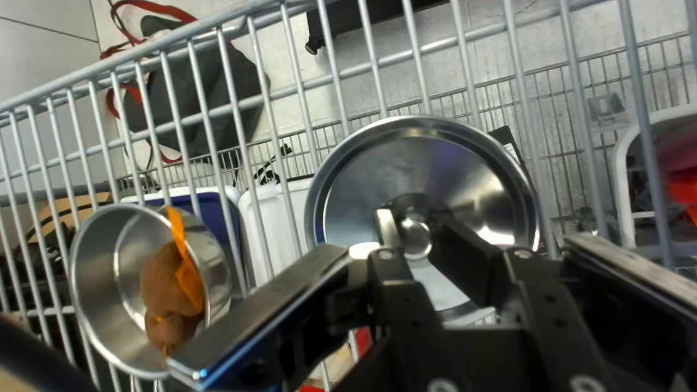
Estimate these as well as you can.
Operator: Not the pixel distance, the real one: how far is the point at column 519, row 237 from the point at column 322, row 203? No need to be exact. Tell me briefly.
Robot: 92 mm or so.
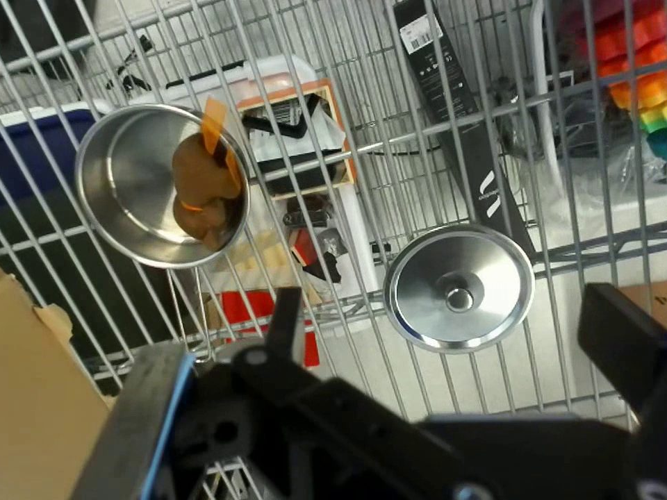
Operator: Not the pixel distance, the real one: how far is the point at column 97, row 339 from the point at column 195, row 430? No need to be exact. Tell me briefly.
Robot: 308 mm or so.
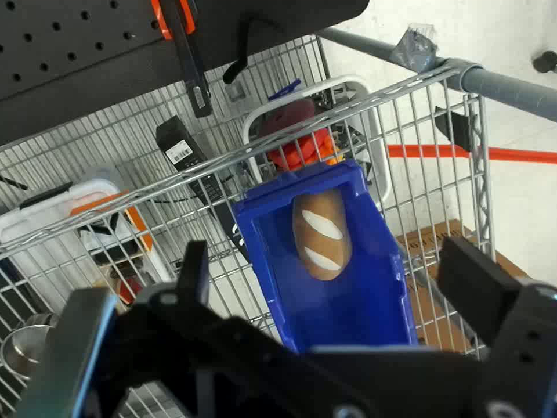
Operator: Not the pixel distance, the real one: how far is the point at column 206, row 341 from the point at column 122, row 294? No need to be exact. Tell me briefly.
Robot: 961 mm or so.
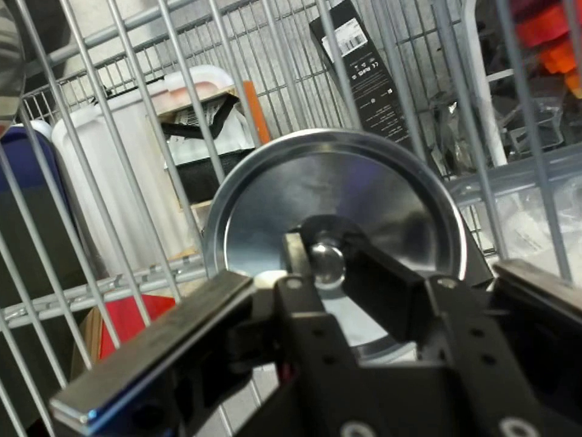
Operator: Not the pixel distance, the real one: how far is the point at column 337, row 362 from the point at column 367, row 64? No need to be exact. Tell me briefly.
Robot: 568 mm or so.
